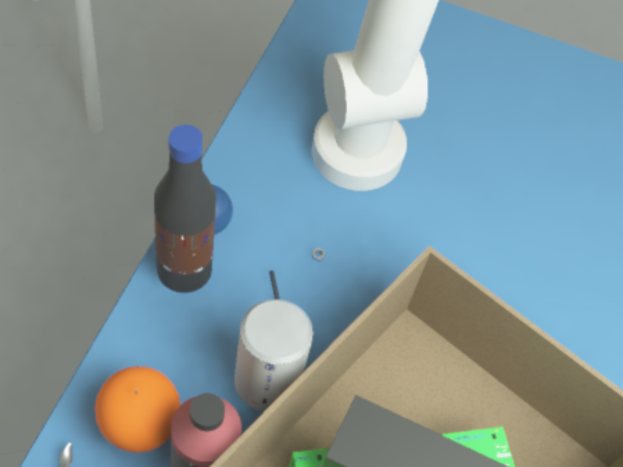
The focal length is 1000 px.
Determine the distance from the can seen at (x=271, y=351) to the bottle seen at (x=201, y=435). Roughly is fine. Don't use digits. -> one hundred one millimetres
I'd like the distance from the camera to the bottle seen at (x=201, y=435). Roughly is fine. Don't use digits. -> eight hundred fifty-three millimetres
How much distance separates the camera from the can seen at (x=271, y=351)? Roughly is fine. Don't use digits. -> nine hundred one millimetres
